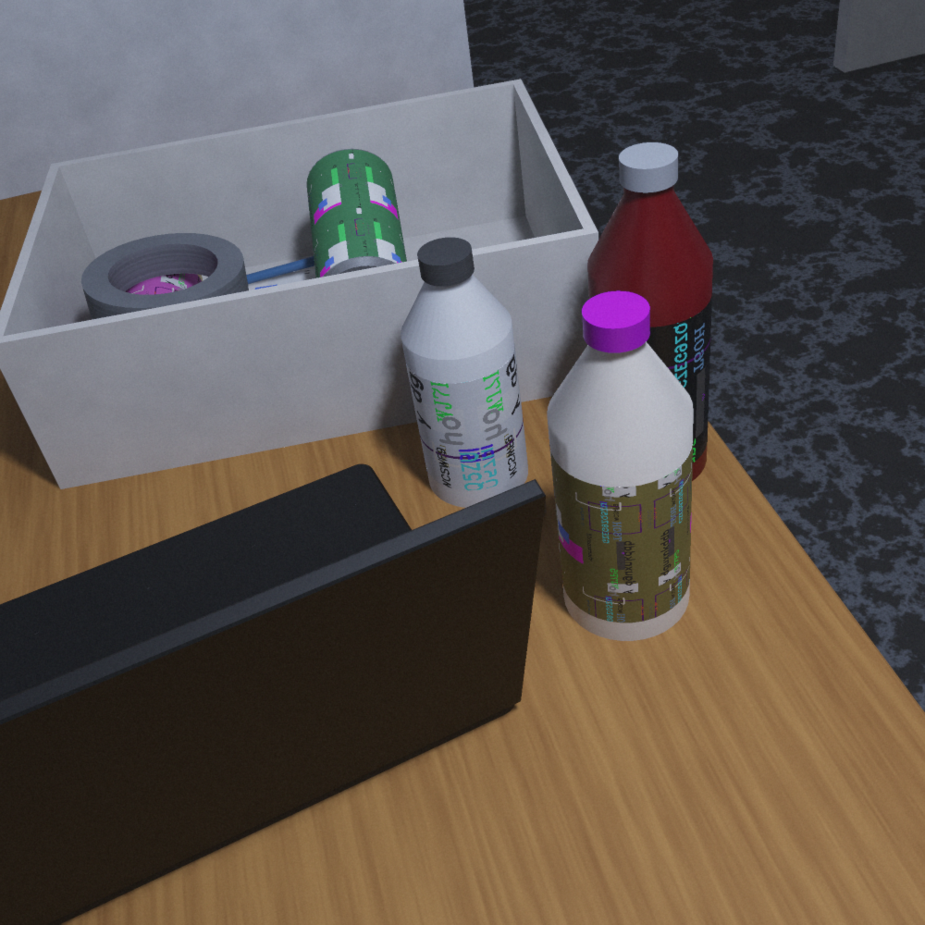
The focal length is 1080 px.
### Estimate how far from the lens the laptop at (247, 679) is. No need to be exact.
0.39 m

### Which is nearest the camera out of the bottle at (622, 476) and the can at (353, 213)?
the bottle

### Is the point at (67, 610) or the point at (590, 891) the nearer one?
the point at (590, 891)

